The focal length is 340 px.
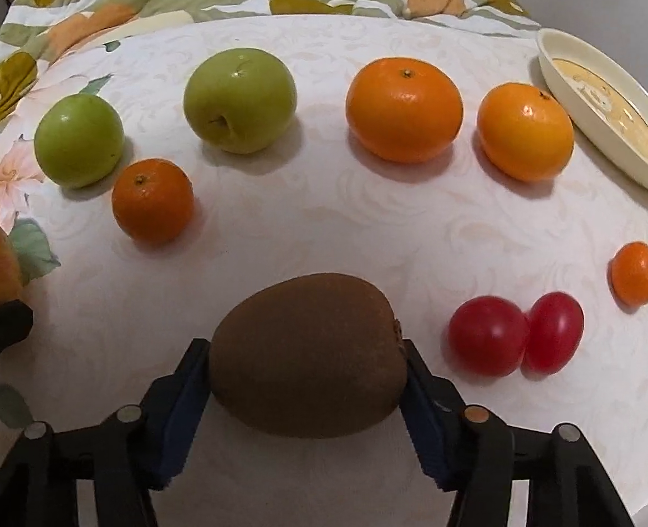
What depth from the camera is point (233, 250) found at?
0.467 feet

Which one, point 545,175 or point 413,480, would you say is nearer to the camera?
point 413,480

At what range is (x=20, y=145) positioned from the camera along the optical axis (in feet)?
0.558

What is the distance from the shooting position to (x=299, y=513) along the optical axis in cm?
9.9

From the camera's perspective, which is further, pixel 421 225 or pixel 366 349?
pixel 421 225

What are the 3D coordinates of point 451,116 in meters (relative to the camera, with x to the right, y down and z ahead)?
(0.059, -0.066, 0.138)

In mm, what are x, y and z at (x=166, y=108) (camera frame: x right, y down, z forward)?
(-97, -97, 181)

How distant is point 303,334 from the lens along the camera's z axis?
0.092 meters

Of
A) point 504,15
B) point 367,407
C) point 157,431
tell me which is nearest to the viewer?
point 157,431

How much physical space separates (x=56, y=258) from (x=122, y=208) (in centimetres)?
6.0

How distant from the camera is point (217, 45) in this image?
0.214m

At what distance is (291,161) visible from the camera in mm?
164

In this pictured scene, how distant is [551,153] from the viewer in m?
0.136

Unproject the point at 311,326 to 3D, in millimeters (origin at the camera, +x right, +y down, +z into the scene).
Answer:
(-3, 17, 94)

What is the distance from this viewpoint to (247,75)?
0.128 meters

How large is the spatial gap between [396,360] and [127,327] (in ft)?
0.354

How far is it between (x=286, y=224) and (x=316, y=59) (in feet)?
0.447

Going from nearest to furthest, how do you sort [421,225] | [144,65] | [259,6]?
[421,225] → [144,65] → [259,6]

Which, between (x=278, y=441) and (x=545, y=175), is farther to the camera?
(x=545, y=175)

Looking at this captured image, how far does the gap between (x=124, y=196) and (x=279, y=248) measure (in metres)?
0.069

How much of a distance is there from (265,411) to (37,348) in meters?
0.121

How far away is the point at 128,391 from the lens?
114mm

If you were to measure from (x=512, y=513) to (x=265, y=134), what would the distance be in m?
0.200
